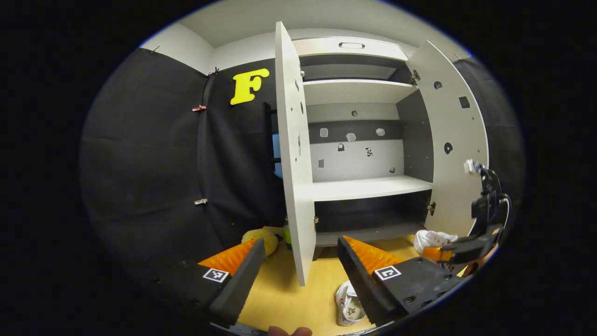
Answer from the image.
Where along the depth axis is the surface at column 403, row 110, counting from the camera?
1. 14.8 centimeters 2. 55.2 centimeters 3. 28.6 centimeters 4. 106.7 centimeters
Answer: 2.
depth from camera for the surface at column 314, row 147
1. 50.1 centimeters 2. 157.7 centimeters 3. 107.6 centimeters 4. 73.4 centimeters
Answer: 4.
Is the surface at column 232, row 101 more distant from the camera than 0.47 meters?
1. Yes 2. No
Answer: 1.
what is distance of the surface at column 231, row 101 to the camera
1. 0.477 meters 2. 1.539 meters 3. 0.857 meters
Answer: 3.
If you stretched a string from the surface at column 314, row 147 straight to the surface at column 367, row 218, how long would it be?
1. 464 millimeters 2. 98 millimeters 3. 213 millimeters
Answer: 1.
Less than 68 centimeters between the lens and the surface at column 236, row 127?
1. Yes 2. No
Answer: 2.
